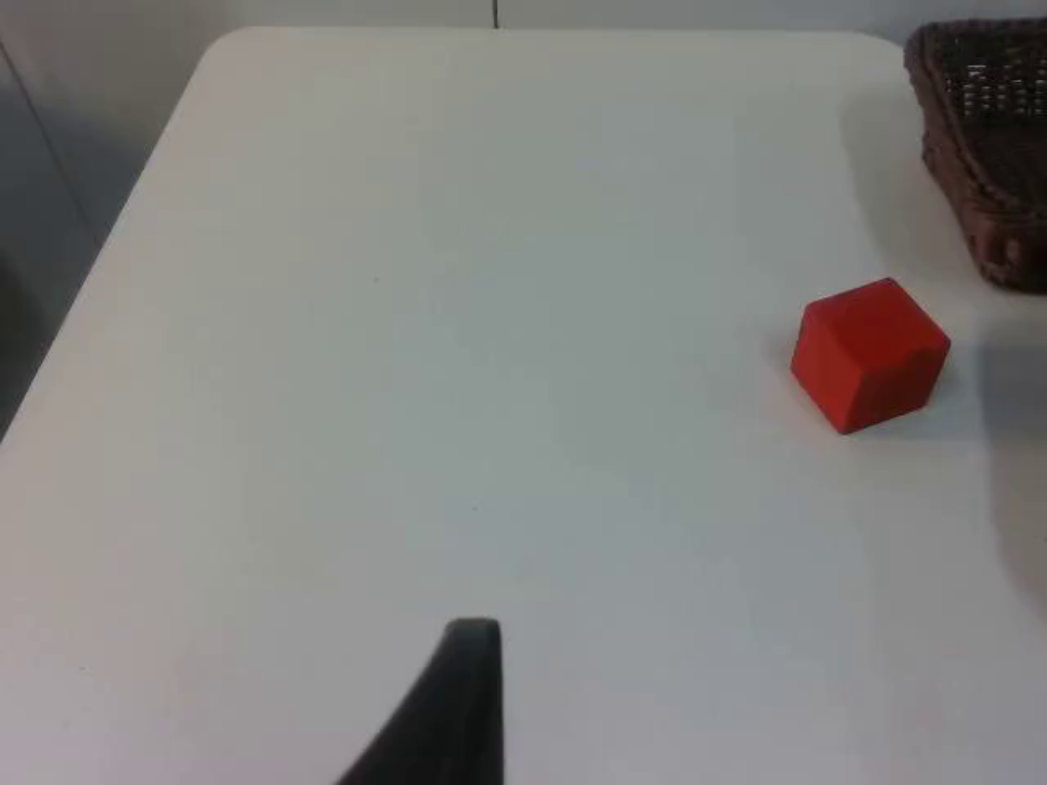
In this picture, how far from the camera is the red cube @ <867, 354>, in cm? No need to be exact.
47 cm

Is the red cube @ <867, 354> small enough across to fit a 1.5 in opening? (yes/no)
no

